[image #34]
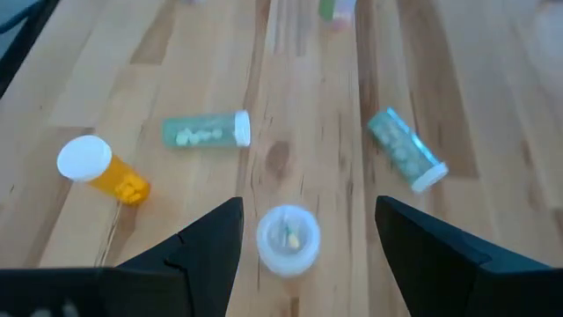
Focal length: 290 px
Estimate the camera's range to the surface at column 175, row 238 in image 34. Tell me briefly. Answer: Roughly 7.2 cm.
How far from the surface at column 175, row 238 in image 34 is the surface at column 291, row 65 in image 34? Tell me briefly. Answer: approx 21.7 cm
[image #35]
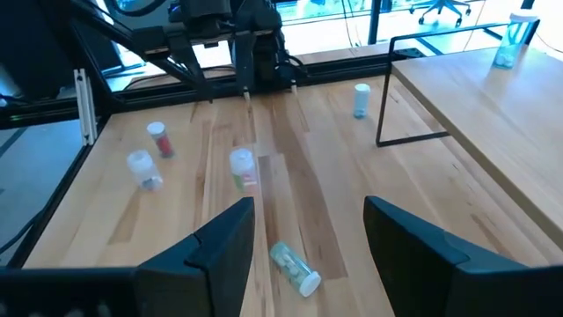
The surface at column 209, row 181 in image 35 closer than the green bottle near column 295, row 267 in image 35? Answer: No
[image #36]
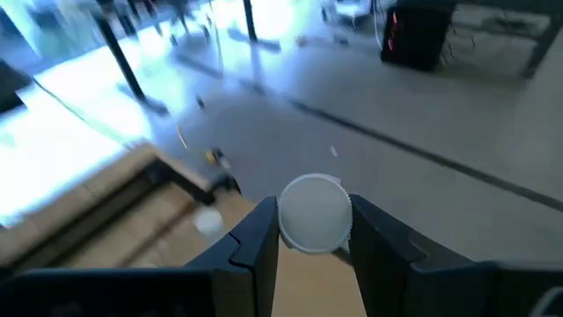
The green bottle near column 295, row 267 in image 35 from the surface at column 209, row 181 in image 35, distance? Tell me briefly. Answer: About 20.2 cm apart.
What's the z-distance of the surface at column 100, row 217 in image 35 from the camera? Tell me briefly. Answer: The depth is 40.7 cm.
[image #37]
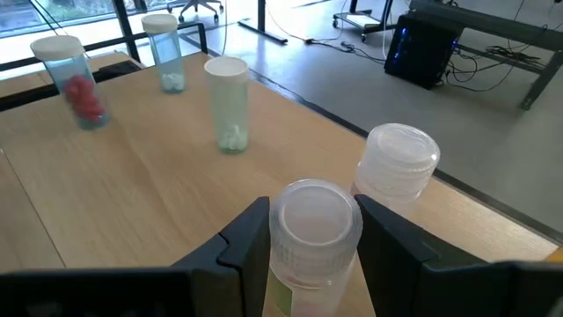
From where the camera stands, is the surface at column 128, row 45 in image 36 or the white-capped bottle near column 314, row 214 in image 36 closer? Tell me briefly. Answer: Closer: the white-capped bottle near column 314, row 214 in image 36
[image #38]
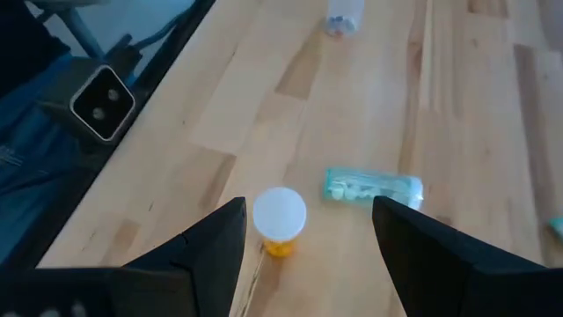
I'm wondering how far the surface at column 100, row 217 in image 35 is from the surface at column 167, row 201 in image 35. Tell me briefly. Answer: I get 9.4 cm.
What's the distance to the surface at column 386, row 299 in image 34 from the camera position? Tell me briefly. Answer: It's roughly 17.9 cm from the lens.
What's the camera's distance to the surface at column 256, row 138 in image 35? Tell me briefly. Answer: I'd say 52.1 cm.
